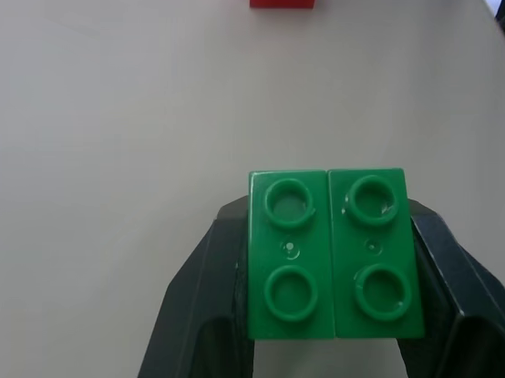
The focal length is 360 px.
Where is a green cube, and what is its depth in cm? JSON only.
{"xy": [290, 305], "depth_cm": 6.9}
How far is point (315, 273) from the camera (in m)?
0.071
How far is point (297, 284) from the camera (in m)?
0.070
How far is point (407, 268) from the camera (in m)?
0.070
